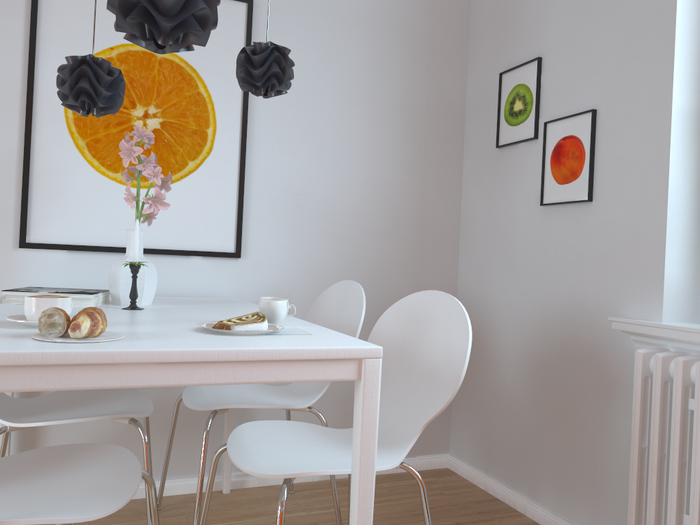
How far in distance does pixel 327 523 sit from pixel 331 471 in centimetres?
96

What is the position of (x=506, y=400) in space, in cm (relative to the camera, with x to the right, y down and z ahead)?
(72, 59, 249)

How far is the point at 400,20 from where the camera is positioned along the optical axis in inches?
107

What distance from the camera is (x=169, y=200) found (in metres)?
2.34

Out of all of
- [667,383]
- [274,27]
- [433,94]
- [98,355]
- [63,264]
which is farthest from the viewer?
[433,94]

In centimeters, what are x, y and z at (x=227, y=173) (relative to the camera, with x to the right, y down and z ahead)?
(-42, -33, 242)

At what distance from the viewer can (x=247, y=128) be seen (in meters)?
2.46

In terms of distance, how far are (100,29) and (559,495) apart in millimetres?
2397

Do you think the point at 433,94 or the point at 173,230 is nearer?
the point at 173,230

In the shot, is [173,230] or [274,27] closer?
[173,230]

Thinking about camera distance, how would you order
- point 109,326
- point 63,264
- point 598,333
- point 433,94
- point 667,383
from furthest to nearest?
point 433,94
point 63,264
point 598,333
point 667,383
point 109,326

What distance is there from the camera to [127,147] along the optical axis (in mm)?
1930

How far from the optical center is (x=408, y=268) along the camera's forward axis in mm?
2752

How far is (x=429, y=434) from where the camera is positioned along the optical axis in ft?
9.21

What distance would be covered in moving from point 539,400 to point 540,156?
0.94m

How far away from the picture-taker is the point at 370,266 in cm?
268

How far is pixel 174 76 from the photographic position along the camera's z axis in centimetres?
234

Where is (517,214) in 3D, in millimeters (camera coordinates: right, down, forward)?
(759, -167, 2481)

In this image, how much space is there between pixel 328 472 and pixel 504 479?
141 centimetres

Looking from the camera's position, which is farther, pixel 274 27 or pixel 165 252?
pixel 274 27

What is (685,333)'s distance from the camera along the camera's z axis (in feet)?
5.58

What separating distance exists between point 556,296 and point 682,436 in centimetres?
71

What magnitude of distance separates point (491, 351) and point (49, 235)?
71.5 inches
